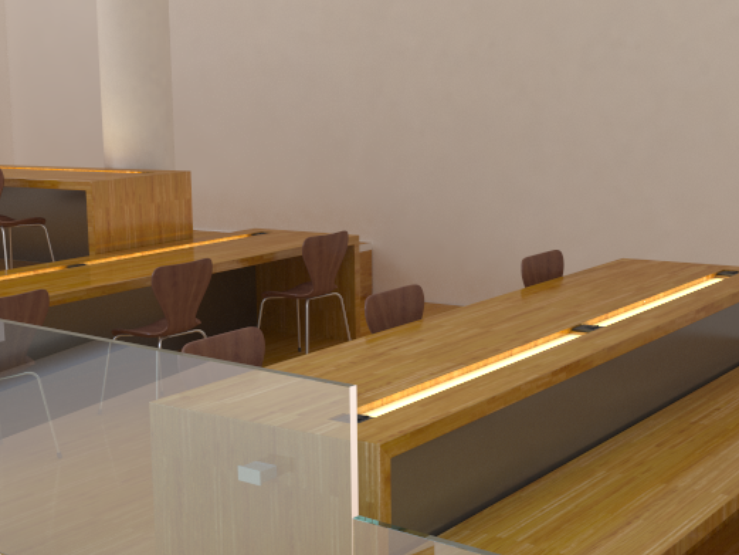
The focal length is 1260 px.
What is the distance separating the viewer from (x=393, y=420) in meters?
3.24

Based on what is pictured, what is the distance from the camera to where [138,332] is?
5.46 meters

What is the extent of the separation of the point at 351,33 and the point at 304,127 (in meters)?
0.74

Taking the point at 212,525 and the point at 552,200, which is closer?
the point at 212,525

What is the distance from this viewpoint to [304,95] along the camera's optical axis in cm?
873

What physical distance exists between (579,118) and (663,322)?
3.32 m

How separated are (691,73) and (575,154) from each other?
831 millimetres

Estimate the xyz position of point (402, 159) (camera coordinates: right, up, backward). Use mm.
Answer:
(211, 775, -8344)

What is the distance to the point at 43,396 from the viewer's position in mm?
3684

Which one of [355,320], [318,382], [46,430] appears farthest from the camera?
[355,320]

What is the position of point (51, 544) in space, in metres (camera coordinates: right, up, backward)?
(-0.97, -0.81, -3.76)

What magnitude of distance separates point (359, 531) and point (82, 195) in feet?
16.4

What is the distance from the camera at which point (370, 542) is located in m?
2.93

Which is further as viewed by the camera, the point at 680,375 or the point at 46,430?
the point at 680,375

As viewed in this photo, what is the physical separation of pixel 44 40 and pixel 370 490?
793cm

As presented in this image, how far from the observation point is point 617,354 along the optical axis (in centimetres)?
417

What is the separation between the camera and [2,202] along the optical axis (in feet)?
26.1

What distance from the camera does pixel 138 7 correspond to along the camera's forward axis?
7.25 m

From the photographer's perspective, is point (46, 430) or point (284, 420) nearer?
point (284, 420)

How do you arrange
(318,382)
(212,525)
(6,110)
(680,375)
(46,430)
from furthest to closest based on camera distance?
(6,110), (680,375), (46,430), (212,525), (318,382)

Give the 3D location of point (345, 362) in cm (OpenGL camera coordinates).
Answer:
(-8, -26, -391)

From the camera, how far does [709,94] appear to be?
7153 mm

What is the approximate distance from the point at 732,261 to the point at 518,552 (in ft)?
14.5
